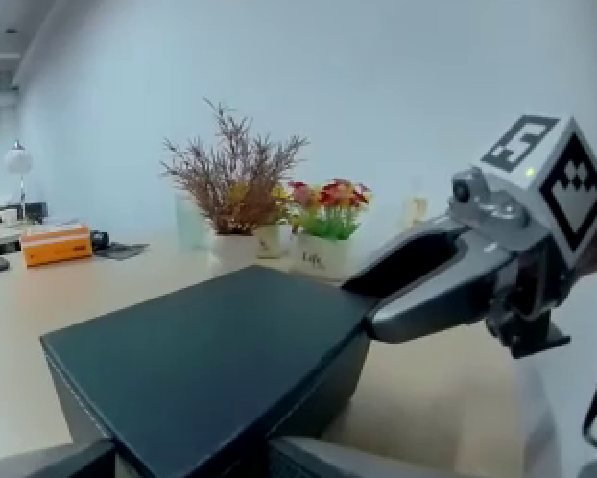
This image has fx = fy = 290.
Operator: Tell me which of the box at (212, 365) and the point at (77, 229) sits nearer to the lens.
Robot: the box at (212, 365)
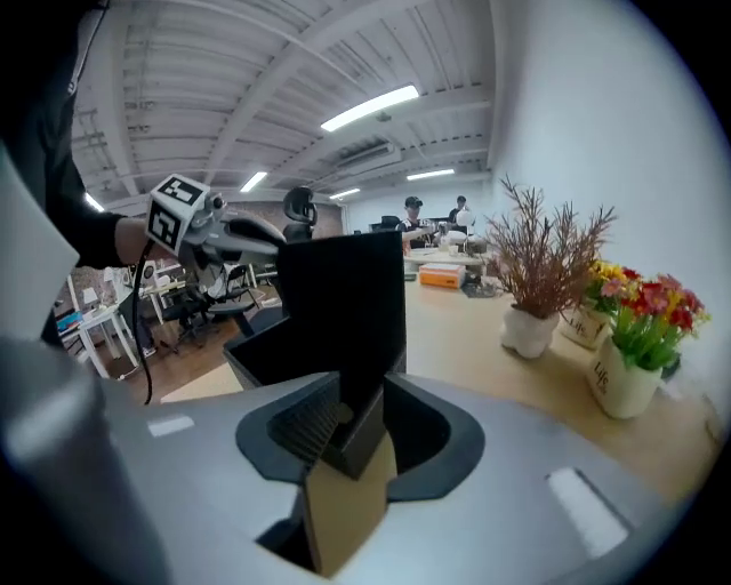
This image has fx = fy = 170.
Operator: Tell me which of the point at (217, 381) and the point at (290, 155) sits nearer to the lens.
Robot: the point at (217, 381)
